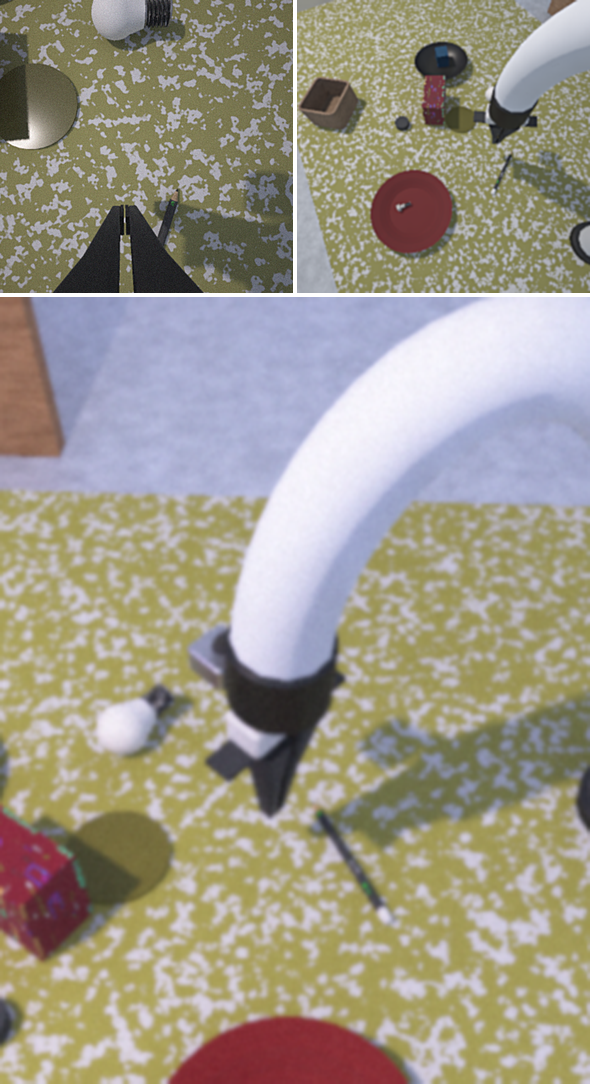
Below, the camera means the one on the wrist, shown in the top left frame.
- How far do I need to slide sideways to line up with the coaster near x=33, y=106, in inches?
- Left 3.7 in.
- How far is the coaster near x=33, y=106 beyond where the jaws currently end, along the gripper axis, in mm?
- 65 mm.
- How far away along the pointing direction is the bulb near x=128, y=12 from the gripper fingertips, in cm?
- 4.2 cm.
